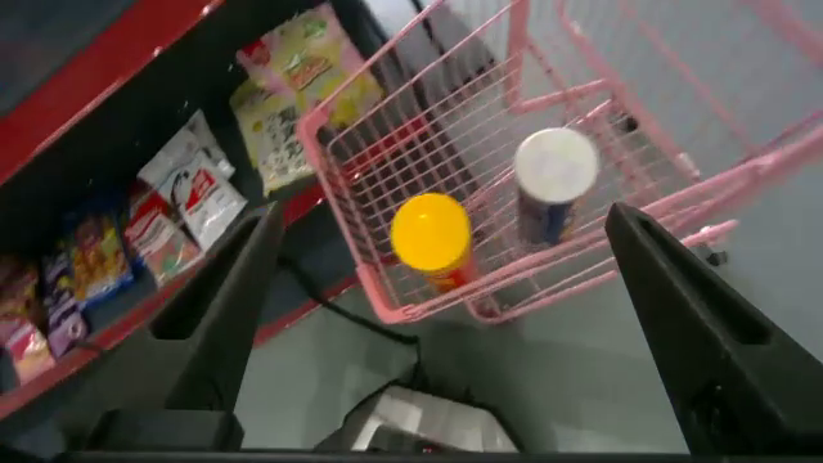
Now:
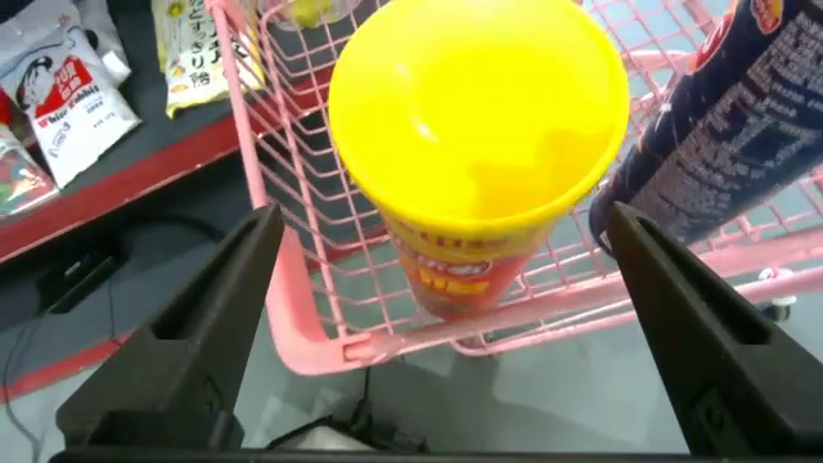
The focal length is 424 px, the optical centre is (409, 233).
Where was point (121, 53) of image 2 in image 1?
[226, 159]
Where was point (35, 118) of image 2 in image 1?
[185, 211]
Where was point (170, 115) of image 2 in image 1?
[266, 195]
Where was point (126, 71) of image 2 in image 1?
[232, 171]
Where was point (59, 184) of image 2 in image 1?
[204, 249]
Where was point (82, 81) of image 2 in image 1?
[210, 183]
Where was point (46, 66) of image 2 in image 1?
[186, 176]
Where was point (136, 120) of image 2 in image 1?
[246, 201]
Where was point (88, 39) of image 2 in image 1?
[206, 154]
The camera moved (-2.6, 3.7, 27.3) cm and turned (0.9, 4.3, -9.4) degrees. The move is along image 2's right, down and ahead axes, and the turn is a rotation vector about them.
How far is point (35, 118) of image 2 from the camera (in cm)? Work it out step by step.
In image 1: (185, 211)
Lens distortion: small
With the camera's turn undone = (185, 211) rotated by (-0.9, -4.3, 9.4) degrees = (149, 176)
Parallax in x = 149 - 35 = 114 px
Pixels from centre = 149 - 409 = -260 px
Depth = (focal length * move right - pixels from centre * move ahead) / parallax = (424 * (-2.6) - (-260) * 27.3) / 114 = (-1102.4 - (-7098)) / 114 = 5995.6 / 114 = 52.6 cm
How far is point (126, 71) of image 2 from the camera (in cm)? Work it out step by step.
In image 1: (232, 171)
Lens distortion: small
With the camera's turn undone = (232, 171) rotated by (-0.9, -4.3, 9.4) degrees = (207, 144)
Parallax in x = 207 - 126 = 81 px
Pixels from centre = 207 - 409 = -202 px
Depth = (focal length * move right - pixels from centre * move ahead) / parallax = (424 * (-2.6) - (-202) * 27.3) / 81 = (-1102.4 - (-5514.6)) / 81 = 4412.2 / 81 = 54.5 cm
